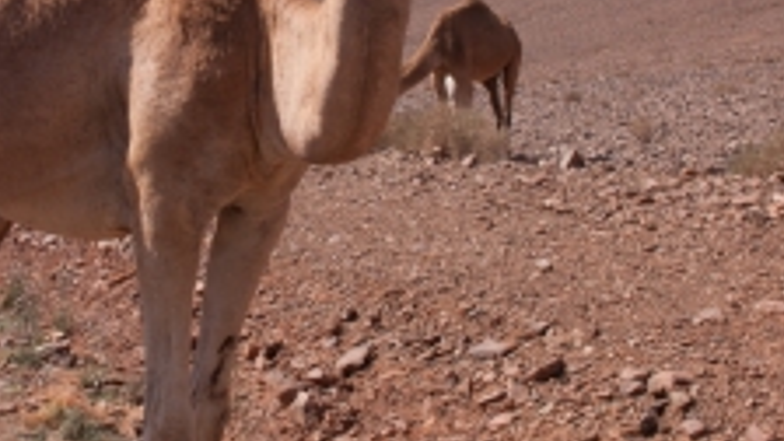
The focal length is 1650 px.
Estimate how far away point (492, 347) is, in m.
7.43
